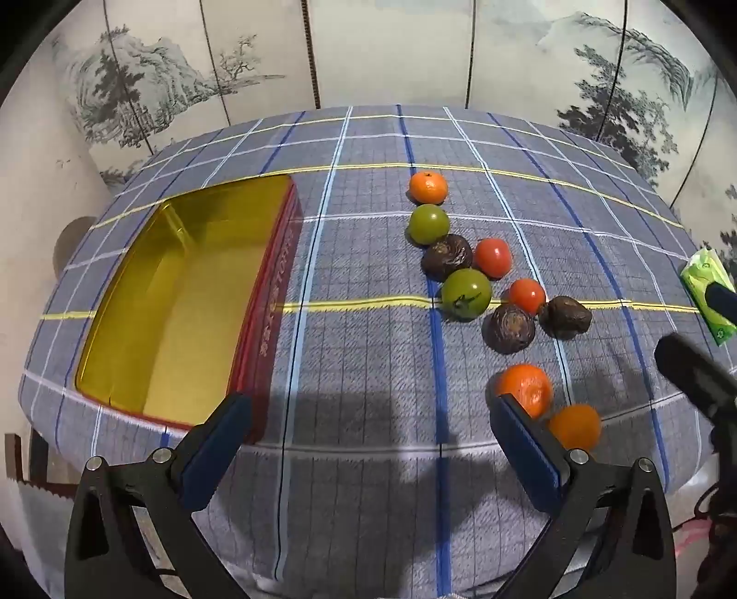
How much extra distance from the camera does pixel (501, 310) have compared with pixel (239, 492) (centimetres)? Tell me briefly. It's 4.2cm deeper.
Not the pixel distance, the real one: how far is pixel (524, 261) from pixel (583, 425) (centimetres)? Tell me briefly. Approximately 16.2cm.
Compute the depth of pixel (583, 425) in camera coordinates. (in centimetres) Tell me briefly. Looks like 12.6cm.
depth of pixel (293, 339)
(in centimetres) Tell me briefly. I'd say 20.3cm.
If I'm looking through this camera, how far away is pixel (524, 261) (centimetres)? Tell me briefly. 23.6cm.
